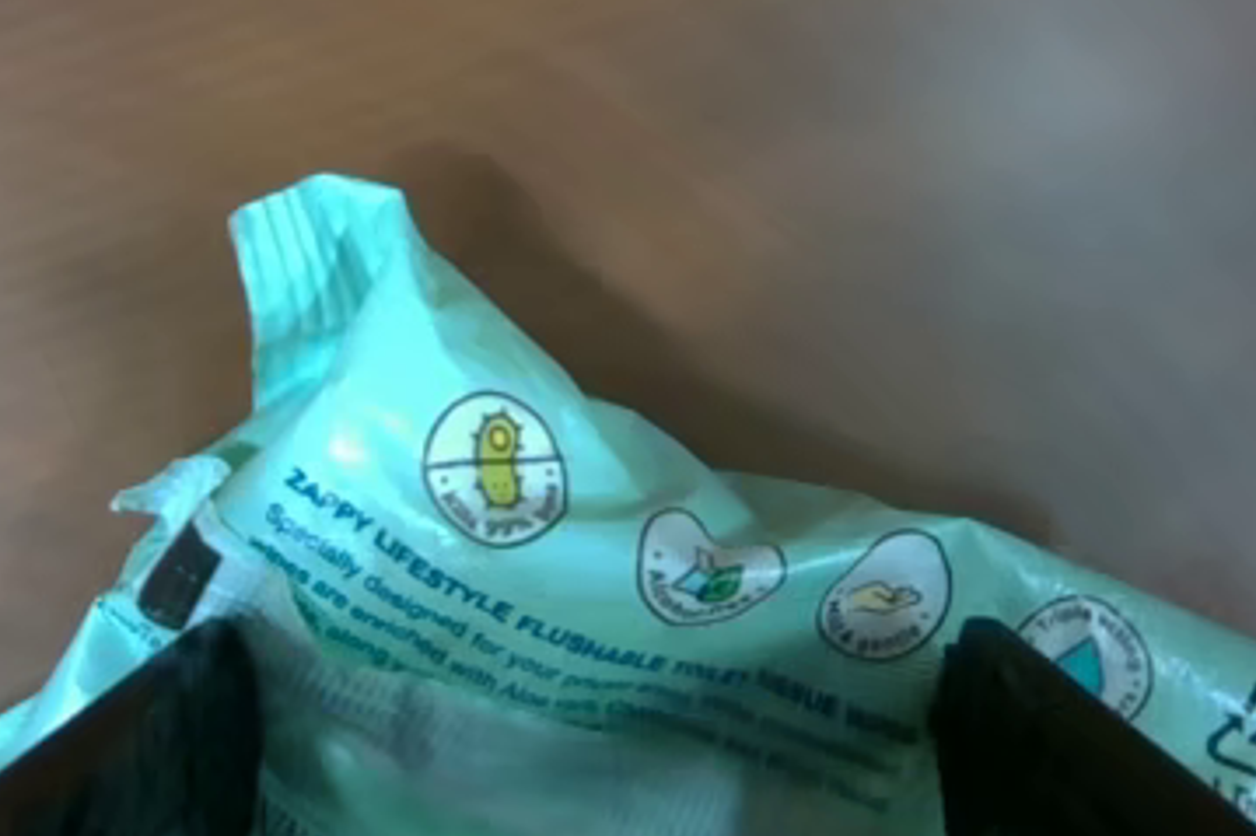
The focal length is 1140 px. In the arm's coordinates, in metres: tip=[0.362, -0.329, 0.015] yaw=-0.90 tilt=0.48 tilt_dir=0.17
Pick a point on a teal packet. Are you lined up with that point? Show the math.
Teal packet: pixel (596, 641)
Spot straight below the gripper: (593, 685)
Offset right in the image ≈ 0.000 m
Offset up in the image ≈ 0.004 m
Image right, in the arm's axes = (cos(yaw), sin(yaw)) = (cos(-0.90), sin(-0.90)) = (0.622, -0.783)
Image up, in the arm's axes = (-sin(yaw), cos(yaw)) = (0.783, 0.622)
Move = offset right × image right + offset up × image up = 0.000 × (0.622, -0.783) + 0.004 × (0.783, 0.622) = (0.003, 0.002) m
New position = tip + move = (0.362, -0.329) + (0.003, 0.002) = (0.365, -0.327) m
Distance to move = √(0.003² + 0.002²) = 0.004 m
Lined up (within 0.02 m)? 0.004 < 0.02, so yes
